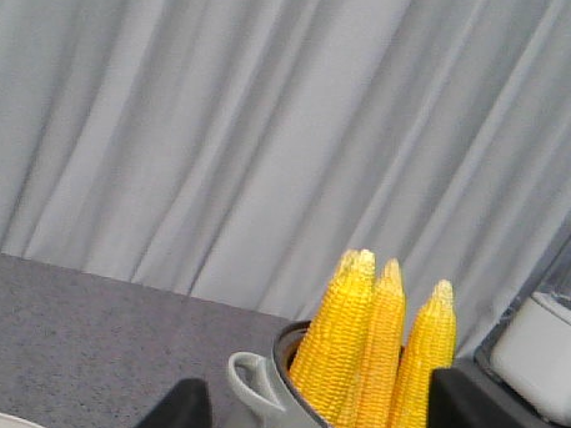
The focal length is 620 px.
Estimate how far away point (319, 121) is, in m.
0.816
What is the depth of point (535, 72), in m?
0.901
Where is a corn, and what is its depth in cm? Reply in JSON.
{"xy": [329, 353], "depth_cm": 48.1}
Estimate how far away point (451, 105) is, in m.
0.886
